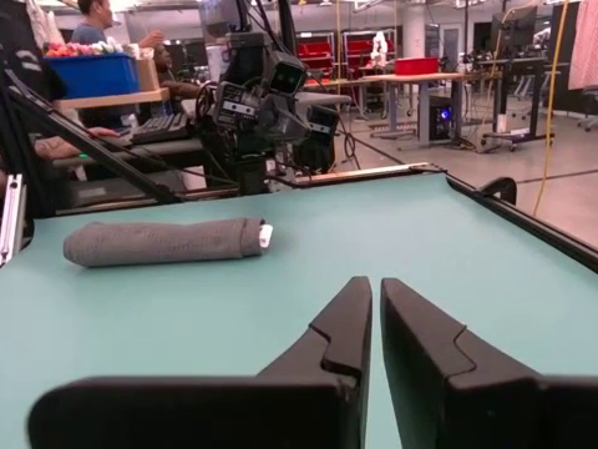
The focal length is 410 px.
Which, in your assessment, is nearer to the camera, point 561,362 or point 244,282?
point 561,362

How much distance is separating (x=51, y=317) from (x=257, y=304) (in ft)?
0.657

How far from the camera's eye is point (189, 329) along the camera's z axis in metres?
0.367

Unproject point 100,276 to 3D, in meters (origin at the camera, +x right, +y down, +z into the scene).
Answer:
(-0.229, 0.060, 0.487)

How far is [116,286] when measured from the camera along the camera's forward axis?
17.99 inches

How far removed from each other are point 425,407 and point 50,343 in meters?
0.395

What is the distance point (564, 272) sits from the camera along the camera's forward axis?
39.7 cm

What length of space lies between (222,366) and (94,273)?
25.6 centimetres

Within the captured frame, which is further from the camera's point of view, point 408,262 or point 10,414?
point 408,262

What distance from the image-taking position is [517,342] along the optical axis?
1.015 feet

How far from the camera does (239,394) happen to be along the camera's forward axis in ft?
0.114

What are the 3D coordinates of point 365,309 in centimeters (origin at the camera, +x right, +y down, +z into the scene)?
(1.4, 1.8, 8.3)

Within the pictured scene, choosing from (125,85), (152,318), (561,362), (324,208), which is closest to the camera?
(561,362)

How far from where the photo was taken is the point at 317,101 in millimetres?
568

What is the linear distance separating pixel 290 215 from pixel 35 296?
1.073 feet

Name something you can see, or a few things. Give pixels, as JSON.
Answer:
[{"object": "small white tag", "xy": [264, 233]}]

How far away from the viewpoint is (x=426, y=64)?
3165 mm

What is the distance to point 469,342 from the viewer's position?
0.066 metres
